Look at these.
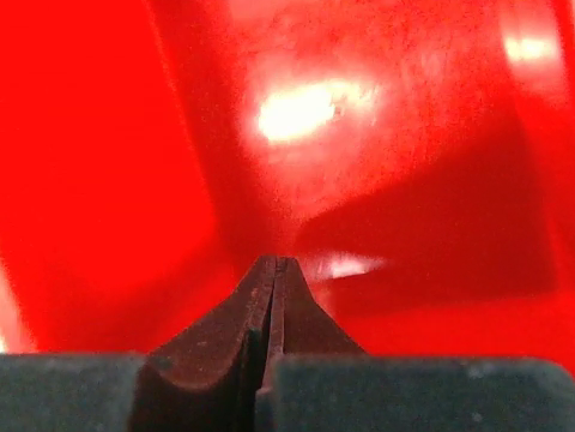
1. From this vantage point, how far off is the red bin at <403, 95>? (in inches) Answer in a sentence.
The depth of the red bin at <403, 95> is 5.6 inches.
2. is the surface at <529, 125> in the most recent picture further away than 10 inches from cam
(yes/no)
no
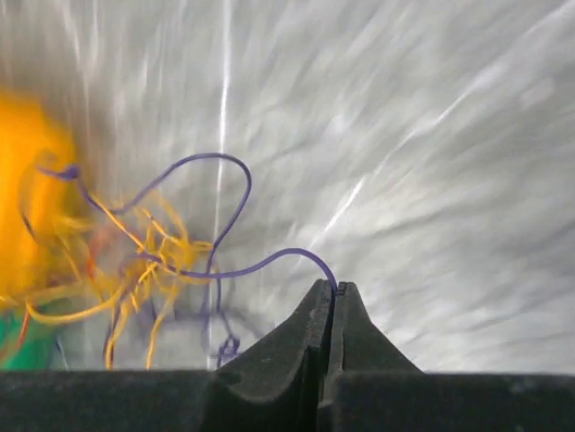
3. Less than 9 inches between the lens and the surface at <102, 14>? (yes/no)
no
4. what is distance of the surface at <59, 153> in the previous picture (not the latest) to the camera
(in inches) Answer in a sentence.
The picture puts the surface at <59, 153> in the previous picture (not the latest) at a depth of 5.0 inches.
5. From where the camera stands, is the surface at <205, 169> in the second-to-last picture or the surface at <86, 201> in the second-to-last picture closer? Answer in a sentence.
Out of the surface at <205, 169> in the second-to-last picture and the surface at <86, 201> in the second-to-last picture, closest to the camera is the surface at <86, 201> in the second-to-last picture.
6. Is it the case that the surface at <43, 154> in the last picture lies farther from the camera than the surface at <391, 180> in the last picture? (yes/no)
yes
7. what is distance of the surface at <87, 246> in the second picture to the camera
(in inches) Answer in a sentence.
The camera is separated from the surface at <87, 246> in the second picture by 12.9 inches.
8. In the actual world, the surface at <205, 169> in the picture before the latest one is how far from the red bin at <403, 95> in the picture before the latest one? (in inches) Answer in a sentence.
The real-world distance between the surface at <205, 169> in the picture before the latest one and the red bin at <403, 95> in the picture before the latest one is approximately 2.6 inches.
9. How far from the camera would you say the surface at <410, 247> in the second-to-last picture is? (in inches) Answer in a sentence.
The distance from the camera to the surface at <410, 247> in the second-to-last picture is 6.0 inches.
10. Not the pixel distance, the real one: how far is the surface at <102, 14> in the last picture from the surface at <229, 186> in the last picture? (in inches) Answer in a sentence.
The Euclidean distance from the surface at <102, 14> in the last picture to the surface at <229, 186> in the last picture measures 5.3 inches.
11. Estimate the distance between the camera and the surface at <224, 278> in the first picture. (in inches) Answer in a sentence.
The estimated depth of the surface at <224, 278> in the first picture from the camera is 6.7 inches.
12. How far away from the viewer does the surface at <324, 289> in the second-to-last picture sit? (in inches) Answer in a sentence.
The distance between the lens and the surface at <324, 289> in the second-to-last picture is 6.5 inches.
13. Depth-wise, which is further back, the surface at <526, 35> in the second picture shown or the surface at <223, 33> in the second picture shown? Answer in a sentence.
Between the surface at <526, 35> in the second picture shown and the surface at <223, 33> in the second picture shown, the object deeper in the scene is the surface at <223, 33> in the second picture shown.
